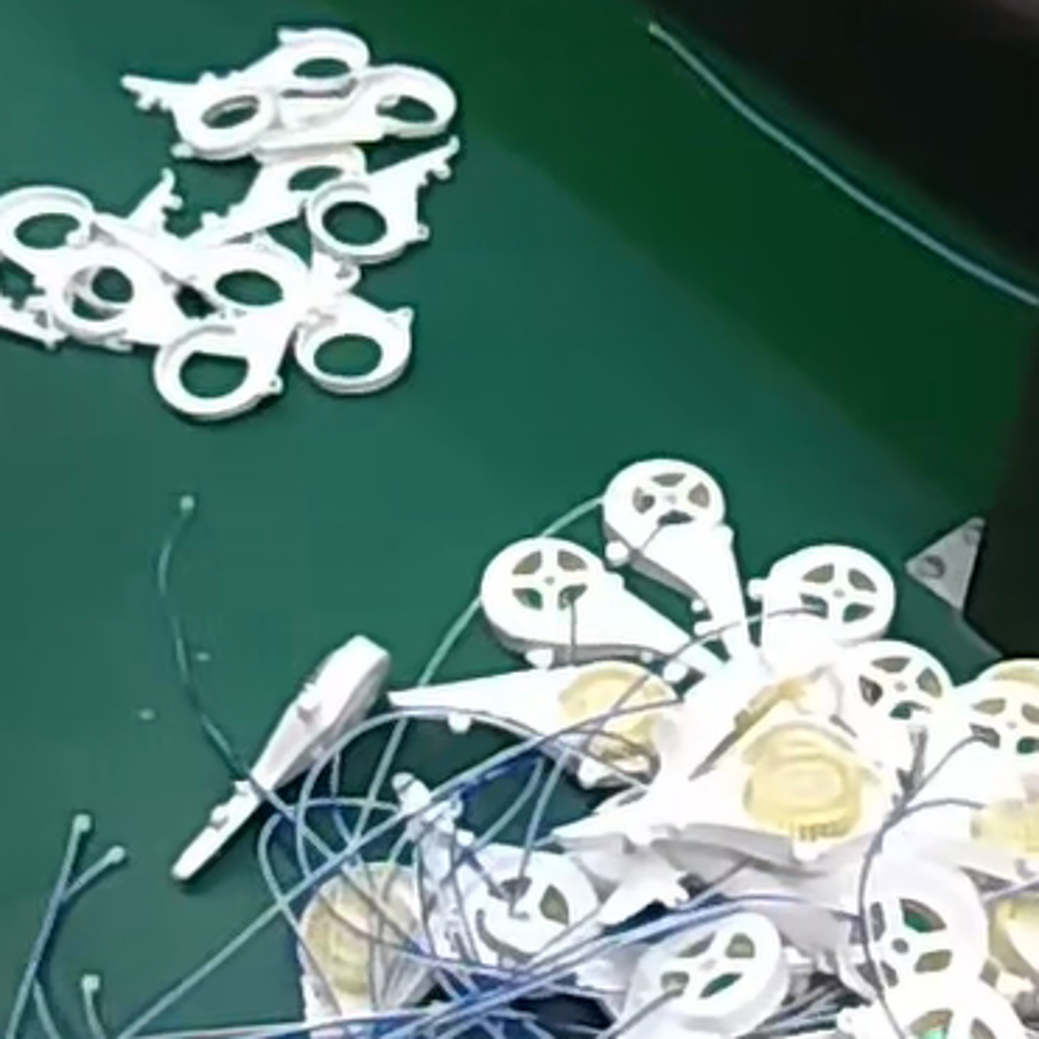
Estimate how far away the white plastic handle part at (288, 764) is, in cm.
52.7
